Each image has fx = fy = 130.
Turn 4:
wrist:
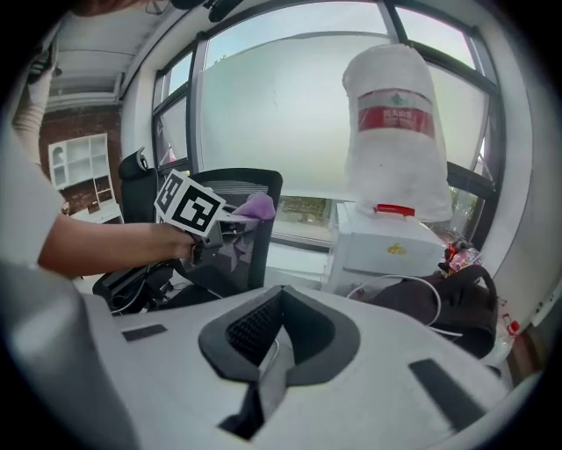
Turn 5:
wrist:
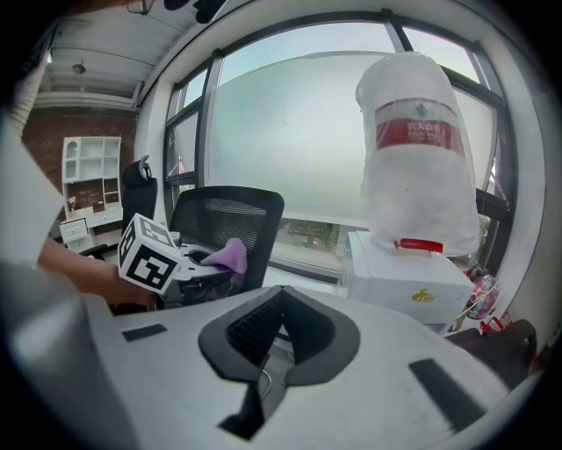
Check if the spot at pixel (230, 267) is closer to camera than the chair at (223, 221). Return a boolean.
true
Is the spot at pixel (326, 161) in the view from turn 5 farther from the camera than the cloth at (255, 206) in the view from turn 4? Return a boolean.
true
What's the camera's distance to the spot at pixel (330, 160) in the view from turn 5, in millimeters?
733 millimetres
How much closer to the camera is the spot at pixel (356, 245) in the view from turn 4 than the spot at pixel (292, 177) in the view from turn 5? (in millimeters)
569 millimetres
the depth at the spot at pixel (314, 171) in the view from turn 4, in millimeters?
842 millimetres
